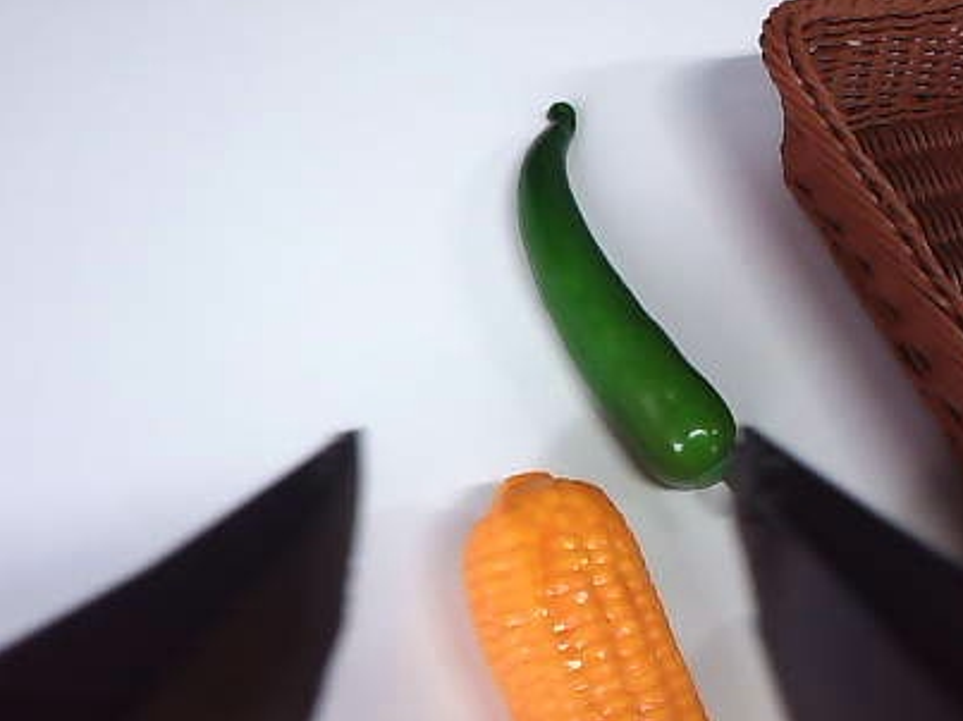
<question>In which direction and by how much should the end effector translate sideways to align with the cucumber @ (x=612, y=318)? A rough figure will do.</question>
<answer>2 centimeters right, roughly.</answer>
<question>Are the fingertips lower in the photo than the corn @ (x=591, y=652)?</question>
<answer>No.</answer>
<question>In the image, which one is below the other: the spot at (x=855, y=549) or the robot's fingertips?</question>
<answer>The spot at (x=855, y=549) appears below the robot's fingertips in the image.</answer>
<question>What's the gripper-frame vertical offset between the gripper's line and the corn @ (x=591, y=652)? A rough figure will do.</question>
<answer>Moving 11 centimeters down aligns it.</answer>
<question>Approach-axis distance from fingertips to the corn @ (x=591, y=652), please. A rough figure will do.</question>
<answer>Roughly 10 centimeters.</answer>
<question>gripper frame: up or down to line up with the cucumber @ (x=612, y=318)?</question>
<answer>For pointing at the cucumber @ (x=612, y=318), the required vertical shift in the gripper's own frame is down.</answer>
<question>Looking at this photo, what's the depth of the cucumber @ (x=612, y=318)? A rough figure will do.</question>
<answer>The camera is 35 centimeters from the cucumber @ (x=612, y=318).</answer>
